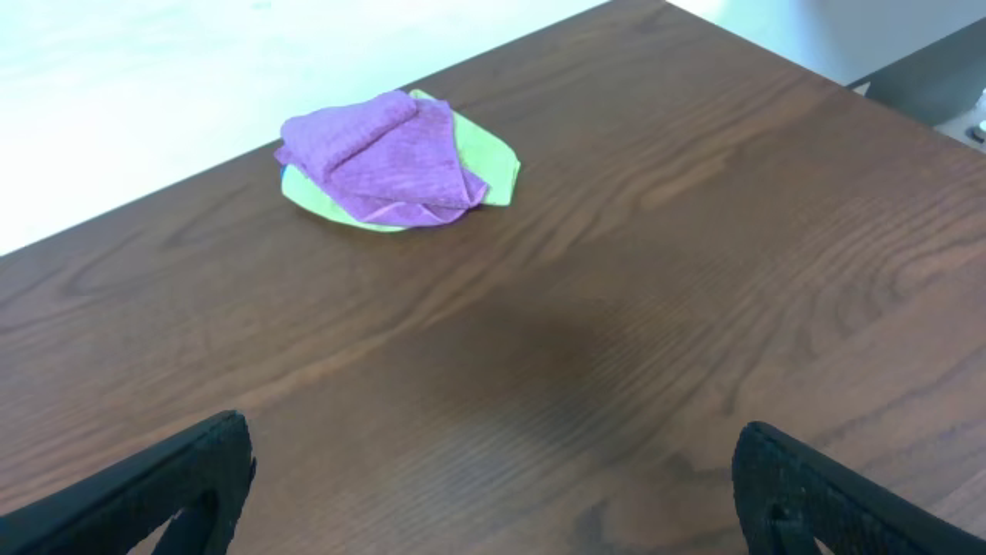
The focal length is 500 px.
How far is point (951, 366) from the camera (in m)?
0.332
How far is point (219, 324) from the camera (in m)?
0.442
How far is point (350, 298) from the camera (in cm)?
43.9
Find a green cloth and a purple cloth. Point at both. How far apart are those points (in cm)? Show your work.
Green cloth: pixel (487, 156), depth ≈ 48.5 cm
Purple cloth: pixel (372, 148), depth ≈ 45.2 cm
Gap across the image ≈ 10.5 cm
Depth gap = 48.5 - 45.2 = 3.3 cm
Straight-line distance = sqrt(gap across the image^2 + depth gap^2) = sqrt(10.5^2 + 3.3^2) = 11.0 cm
